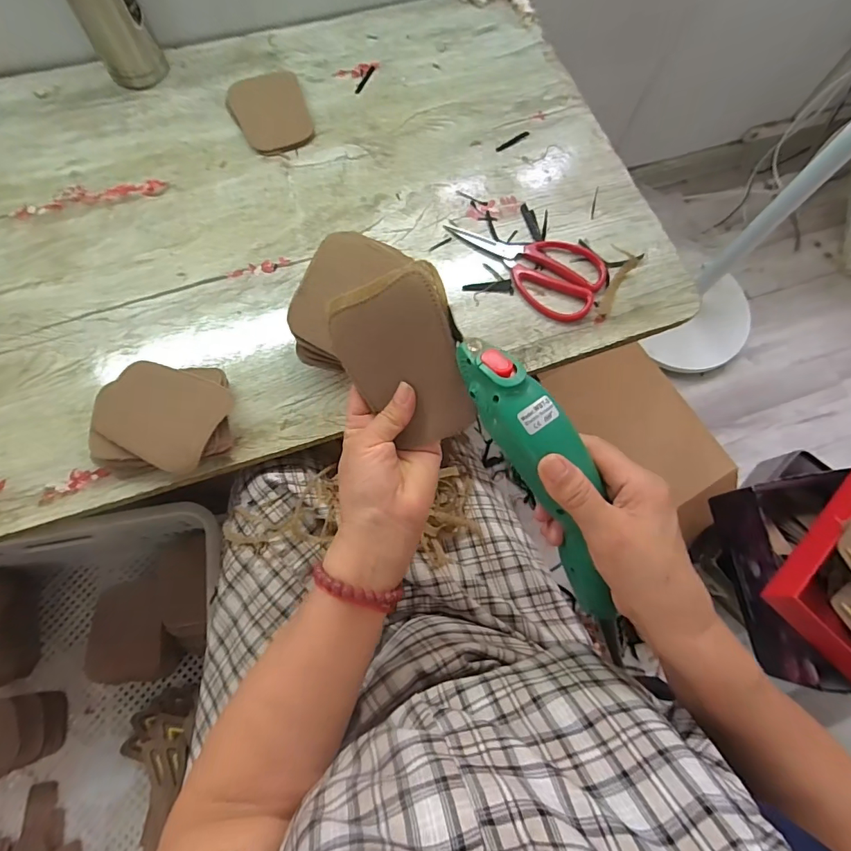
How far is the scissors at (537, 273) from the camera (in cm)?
52.2
